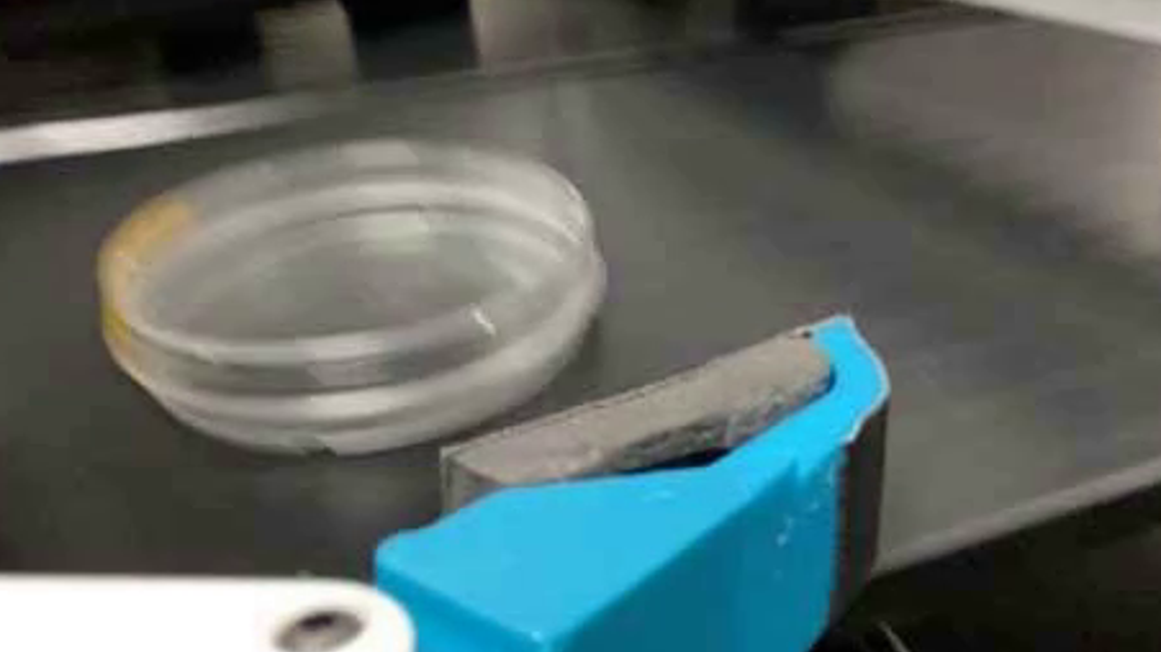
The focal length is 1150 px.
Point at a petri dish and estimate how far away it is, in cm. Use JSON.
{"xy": [350, 283], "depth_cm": 25.4}
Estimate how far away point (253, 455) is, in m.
0.205
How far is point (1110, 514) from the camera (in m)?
0.197
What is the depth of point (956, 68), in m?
0.405
